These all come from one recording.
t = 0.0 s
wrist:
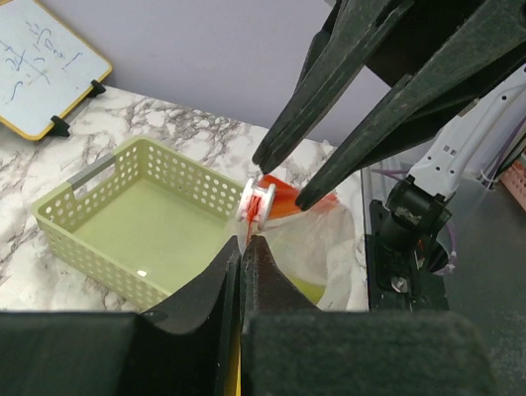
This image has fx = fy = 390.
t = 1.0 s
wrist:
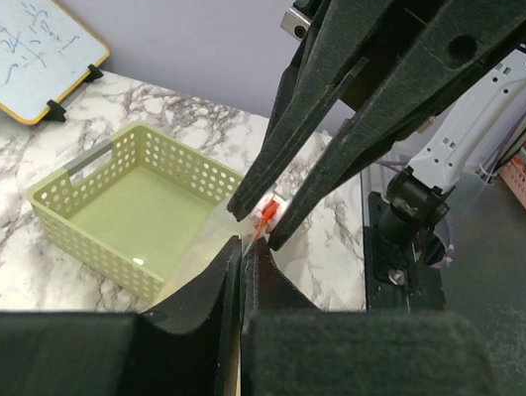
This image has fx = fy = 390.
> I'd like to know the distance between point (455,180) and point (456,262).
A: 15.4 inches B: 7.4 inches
B
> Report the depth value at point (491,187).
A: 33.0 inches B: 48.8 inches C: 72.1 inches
A
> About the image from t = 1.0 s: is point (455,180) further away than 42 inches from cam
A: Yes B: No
B
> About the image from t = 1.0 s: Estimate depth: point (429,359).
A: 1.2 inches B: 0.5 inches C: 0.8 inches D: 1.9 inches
A
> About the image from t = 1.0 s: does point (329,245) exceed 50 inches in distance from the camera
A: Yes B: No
B
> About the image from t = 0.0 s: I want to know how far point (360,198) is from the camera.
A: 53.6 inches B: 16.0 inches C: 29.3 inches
C
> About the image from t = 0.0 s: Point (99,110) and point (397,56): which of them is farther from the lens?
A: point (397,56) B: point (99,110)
B
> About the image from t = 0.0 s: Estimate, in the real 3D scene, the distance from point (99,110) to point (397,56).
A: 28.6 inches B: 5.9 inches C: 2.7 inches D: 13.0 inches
A
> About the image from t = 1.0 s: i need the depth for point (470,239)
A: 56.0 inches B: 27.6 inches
B
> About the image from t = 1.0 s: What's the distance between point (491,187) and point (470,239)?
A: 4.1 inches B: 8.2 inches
B
